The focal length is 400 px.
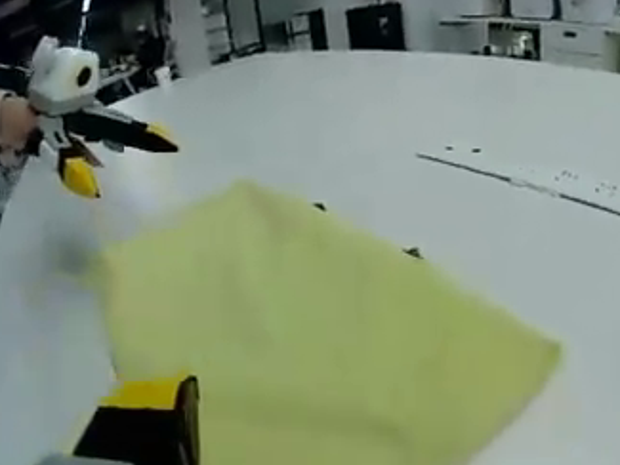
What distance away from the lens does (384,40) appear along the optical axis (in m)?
2.422

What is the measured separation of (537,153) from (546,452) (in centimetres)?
34.4

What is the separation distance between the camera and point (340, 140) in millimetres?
532

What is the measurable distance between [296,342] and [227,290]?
0.267 ft

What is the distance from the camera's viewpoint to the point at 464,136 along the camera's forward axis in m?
0.464

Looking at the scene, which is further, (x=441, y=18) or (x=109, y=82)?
(x=109, y=82)

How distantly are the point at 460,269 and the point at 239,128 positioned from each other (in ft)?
1.690

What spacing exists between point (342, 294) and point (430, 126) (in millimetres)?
338

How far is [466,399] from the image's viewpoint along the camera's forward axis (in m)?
0.174

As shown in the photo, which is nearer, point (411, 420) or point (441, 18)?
point (411, 420)

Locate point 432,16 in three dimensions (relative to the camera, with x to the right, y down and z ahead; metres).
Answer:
(0.787, -1.521, 2.432)

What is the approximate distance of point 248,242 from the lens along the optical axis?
1.134 feet

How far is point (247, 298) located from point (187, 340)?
0.053 meters

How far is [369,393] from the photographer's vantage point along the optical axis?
193 millimetres

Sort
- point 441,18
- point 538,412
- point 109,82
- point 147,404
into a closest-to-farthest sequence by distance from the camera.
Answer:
point 147,404 → point 538,412 → point 441,18 → point 109,82

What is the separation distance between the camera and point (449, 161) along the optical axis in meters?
0.410

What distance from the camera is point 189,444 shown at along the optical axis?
0.090 metres

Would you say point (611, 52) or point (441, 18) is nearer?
point (611, 52)

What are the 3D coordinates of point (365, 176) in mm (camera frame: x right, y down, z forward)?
(58, -59, 420)

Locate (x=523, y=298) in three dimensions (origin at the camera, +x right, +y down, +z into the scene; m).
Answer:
(0.131, 0.044, 0.225)

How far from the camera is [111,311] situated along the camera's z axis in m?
0.305

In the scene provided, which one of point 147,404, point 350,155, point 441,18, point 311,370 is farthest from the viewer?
point 441,18

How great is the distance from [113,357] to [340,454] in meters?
0.181
